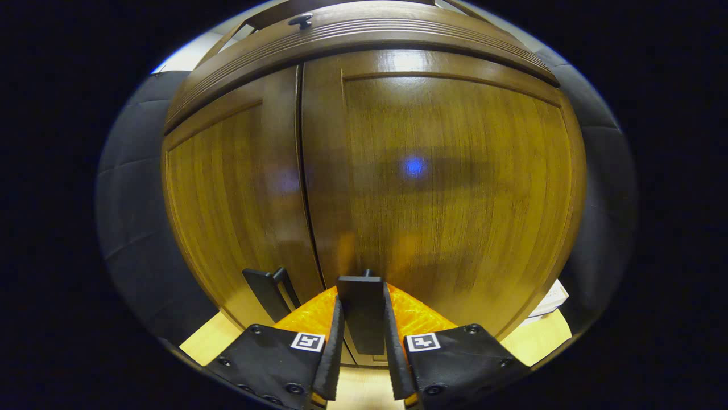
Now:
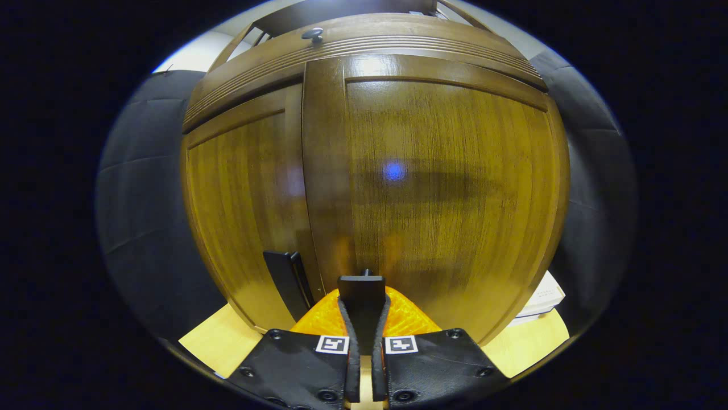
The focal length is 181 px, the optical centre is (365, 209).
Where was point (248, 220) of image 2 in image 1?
[231, 213]
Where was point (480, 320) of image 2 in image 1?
[482, 317]
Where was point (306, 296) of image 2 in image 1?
[294, 294]
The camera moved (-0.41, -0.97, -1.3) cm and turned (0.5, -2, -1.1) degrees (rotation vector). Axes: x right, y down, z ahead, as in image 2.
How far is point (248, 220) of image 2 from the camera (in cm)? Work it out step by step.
Match in image 1: (231, 213)
Lens distortion: too large to triangulate
Estimated depth: about 15.5 cm
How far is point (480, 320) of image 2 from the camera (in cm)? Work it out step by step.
Match in image 1: (482, 317)
Lens distortion: too large to triangulate
Estimated depth: about 16.2 cm
